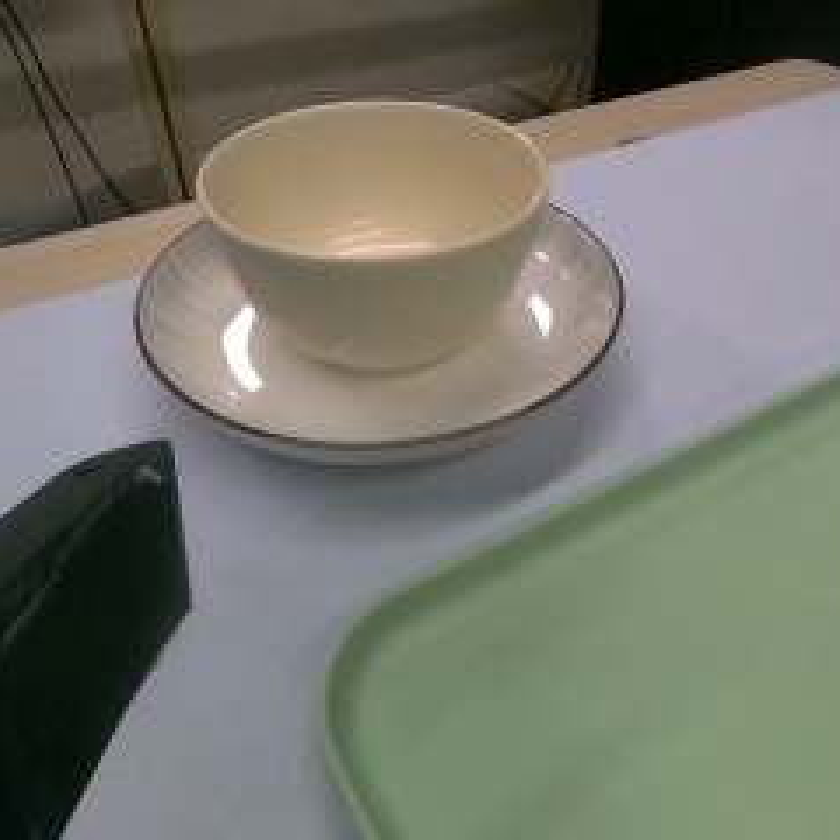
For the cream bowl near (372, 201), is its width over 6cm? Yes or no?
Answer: yes
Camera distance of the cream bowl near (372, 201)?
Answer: It's roughly 0.323m from the lens.
